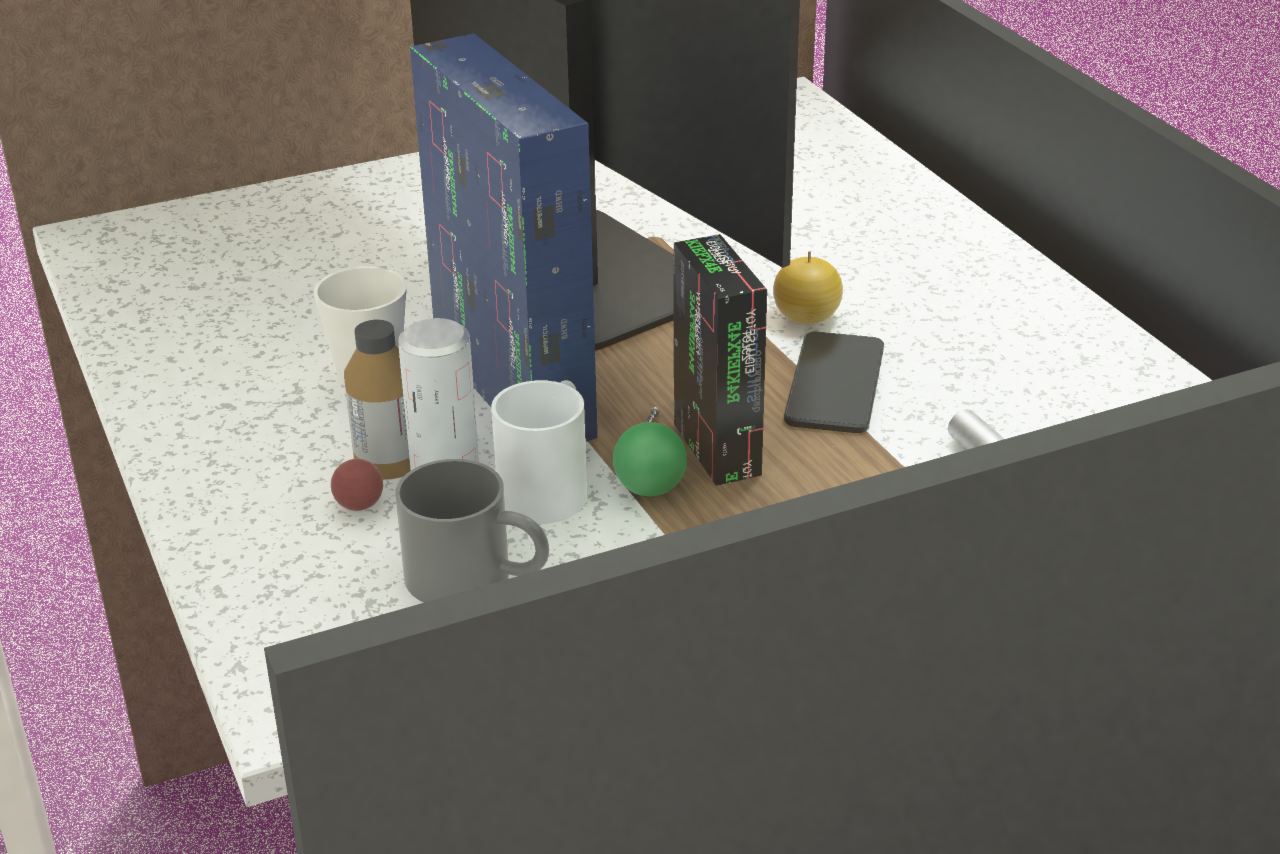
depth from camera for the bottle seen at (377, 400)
141 centimeters
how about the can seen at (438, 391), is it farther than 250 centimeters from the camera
no
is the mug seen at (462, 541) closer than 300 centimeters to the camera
yes
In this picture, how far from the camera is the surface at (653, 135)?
153 centimeters
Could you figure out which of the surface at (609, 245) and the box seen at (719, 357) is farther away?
the surface at (609, 245)
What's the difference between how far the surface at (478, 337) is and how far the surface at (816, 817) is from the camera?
49 centimeters
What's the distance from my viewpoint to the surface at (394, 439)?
143 centimeters
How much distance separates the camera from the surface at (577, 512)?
141 centimeters
